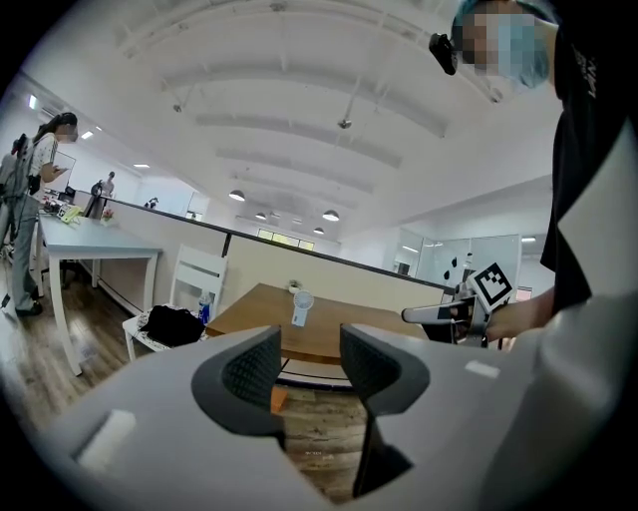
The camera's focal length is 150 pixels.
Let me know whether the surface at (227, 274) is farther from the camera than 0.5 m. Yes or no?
Yes.
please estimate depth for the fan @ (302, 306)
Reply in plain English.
Estimated at 0.51 m.
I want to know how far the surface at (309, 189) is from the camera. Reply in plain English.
Roughly 5.11 m from the viewpoint.
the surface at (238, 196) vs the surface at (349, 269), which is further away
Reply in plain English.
It's the surface at (238, 196).
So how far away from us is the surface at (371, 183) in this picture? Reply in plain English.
Depth: 4.17 m.
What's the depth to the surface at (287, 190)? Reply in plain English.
5.34 m from the camera.
